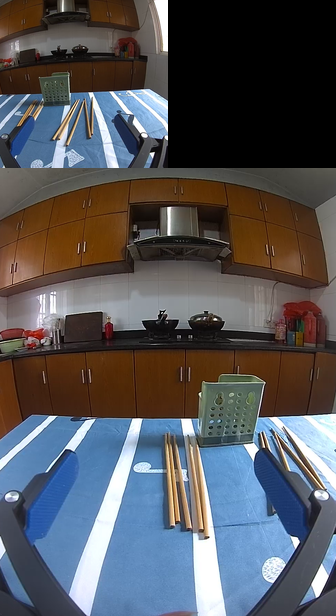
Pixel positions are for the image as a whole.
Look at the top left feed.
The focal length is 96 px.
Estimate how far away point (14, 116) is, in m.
0.35
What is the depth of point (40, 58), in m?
2.01
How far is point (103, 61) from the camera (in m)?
1.52
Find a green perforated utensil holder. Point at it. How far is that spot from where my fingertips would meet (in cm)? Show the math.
Where the fingertips would meet: pixel (75, 114), depth ≈ 12.9 cm
Green perforated utensil holder: pixel (55, 92), depth ≈ 42.8 cm
Forward = object depth - fingertip depth = 42.8 - 12.9 = 29.9 cm
Right of the fingertips ≈ -8.6 cm
Down from the fingertips ≈ -1.8 cm
Straight-line distance = √(forward² + right² + down²) = √(29.9² + (-8.6)² + (-1.8)²) = 31.2 cm
